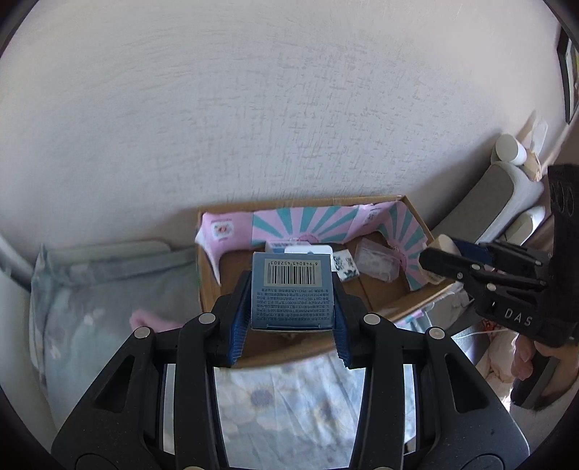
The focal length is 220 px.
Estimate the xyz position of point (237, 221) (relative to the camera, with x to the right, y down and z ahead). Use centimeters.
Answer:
(-6.3, -1.4, 27.0)

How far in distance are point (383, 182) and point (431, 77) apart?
17.4 cm

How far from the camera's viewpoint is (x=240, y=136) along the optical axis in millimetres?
195

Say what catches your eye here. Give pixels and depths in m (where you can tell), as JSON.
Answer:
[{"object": "round beige-lidded jar", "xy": [447, 244]}, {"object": "clear plastic tray", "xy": [376, 260]}, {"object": "open cardboard box", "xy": [416, 289]}, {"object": "pale textured wall", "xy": [253, 109], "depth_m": 0.174}, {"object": "white card package", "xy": [308, 250]}, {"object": "blue carton", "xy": [291, 289], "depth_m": 0.100}]

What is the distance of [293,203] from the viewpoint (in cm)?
26.6

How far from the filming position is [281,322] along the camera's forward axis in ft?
0.312

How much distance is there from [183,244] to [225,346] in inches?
10.72

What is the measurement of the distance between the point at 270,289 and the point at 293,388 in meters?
0.219

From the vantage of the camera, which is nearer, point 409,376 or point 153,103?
point 153,103

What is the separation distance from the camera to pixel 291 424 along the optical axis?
20.4 cm

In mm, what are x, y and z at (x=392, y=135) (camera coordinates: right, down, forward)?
(129, -121, 236)

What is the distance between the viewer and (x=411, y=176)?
31.4cm

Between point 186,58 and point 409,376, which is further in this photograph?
point 409,376

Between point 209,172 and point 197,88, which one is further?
point 209,172

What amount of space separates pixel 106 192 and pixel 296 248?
0.253 m

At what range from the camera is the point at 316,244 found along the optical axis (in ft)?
1.092

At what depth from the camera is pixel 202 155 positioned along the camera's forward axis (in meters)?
0.201

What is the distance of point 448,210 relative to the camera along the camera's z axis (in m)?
0.444
